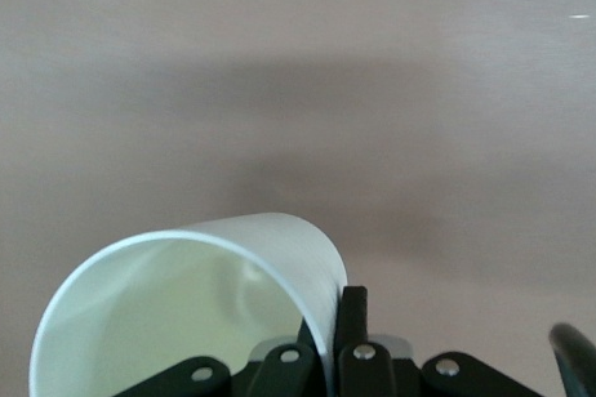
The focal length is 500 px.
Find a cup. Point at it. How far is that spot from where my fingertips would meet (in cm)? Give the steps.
Where the fingertips would meet: at (337, 312), depth ≈ 16.4 cm
Cup: at (214, 289), depth ≈ 19.5 cm
Forward = object depth − fingertip depth = 19.5 − 16.4 = 3.1 cm
Right of the fingertips ≈ -5.0 cm
Down from the fingertips ≈ 0.2 cm
Distance = √(forward² + right² + down²) = √(3.1² + (-5.0)² + 0.2²) = 5.9 cm
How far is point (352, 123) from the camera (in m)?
0.28
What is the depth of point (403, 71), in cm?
27.2
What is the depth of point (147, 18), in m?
0.29
